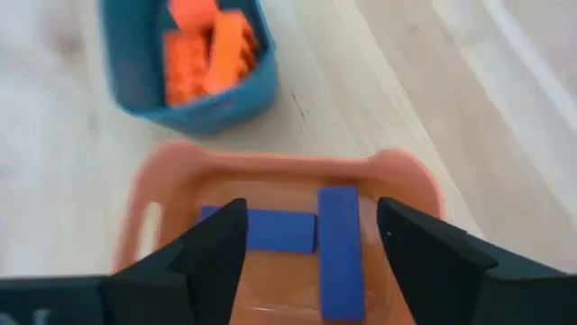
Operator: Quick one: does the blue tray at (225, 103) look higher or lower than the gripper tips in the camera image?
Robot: higher
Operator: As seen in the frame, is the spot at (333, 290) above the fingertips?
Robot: no
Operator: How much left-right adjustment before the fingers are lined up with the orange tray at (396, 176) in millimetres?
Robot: 48 mm to the right
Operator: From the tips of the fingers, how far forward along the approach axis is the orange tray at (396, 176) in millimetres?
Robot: 47 mm
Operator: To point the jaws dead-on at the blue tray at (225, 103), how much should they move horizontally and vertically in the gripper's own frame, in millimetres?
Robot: 46 mm to the left, 27 mm up
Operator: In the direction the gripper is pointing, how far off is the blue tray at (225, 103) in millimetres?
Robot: 69 mm
